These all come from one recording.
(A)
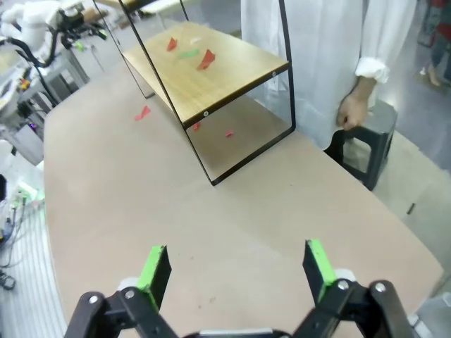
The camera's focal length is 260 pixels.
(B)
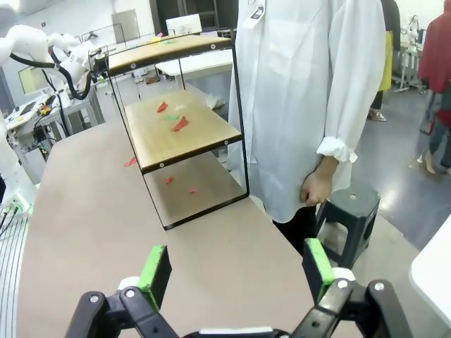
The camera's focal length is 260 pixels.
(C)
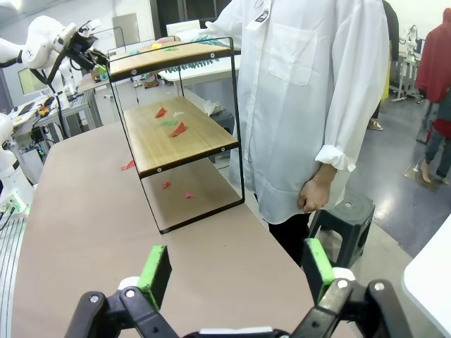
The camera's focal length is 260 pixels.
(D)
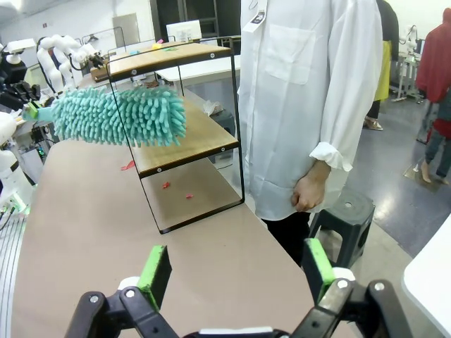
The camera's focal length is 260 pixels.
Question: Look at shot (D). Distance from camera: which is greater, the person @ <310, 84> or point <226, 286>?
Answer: the person @ <310, 84>

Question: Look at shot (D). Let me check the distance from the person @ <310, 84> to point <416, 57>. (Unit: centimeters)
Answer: 423.3cm

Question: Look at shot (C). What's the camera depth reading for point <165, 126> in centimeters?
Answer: 59.5cm

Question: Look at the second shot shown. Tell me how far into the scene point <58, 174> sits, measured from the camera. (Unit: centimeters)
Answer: 77.8cm

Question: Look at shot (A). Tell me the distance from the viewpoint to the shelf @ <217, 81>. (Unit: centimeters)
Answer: 38.4cm

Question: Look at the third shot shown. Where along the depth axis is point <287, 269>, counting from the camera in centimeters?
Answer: 42.7cm

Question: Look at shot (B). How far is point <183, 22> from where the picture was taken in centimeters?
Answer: 474.4cm

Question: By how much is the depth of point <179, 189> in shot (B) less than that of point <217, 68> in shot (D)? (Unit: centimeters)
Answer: 126.5cm

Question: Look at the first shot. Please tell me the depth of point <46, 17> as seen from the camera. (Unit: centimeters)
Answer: 55.5cm

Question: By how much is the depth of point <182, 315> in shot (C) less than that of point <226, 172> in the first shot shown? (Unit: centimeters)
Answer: 10.2cm

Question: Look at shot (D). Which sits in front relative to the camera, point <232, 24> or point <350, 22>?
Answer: point <350, 22>

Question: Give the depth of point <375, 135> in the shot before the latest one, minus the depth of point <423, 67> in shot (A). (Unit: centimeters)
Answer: 86.9cm

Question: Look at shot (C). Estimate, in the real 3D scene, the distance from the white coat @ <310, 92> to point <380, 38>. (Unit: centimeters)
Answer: 21.1cm

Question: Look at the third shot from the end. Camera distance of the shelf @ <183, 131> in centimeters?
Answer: 52.4cm

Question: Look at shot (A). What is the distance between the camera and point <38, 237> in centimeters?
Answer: 68.0cm

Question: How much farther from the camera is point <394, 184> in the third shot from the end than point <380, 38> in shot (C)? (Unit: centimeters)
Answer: 126.8cm

